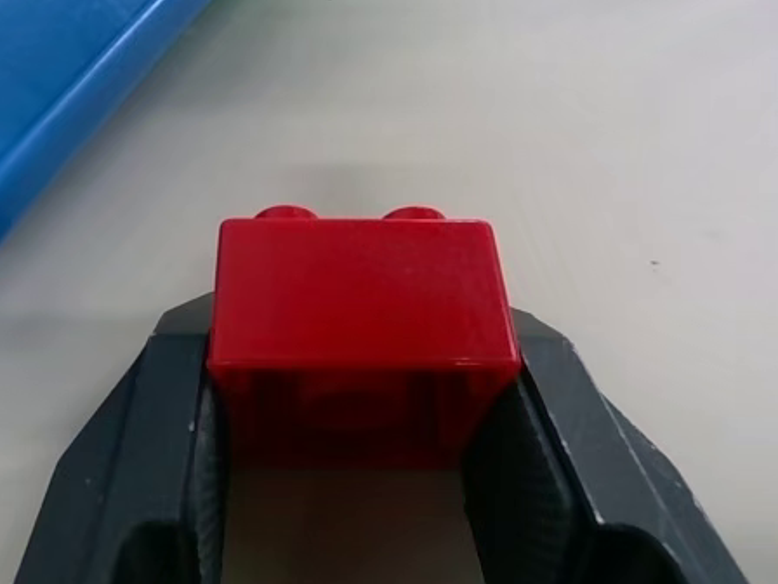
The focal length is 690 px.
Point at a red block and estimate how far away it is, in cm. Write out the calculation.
Pixel: (363, 336)
Edge pixels: (212, 337), (514, 337)
Size in pixels = 514 − 212 = 302 px
Physical size ≈ 3.2 cm
Distance from the camera = focal length × physical size ÷ size in pixels = 690 × 3.2 ÷ 302 = 7.3 cm
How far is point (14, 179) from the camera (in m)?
0.08
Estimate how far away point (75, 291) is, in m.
0.10
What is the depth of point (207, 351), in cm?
7.4
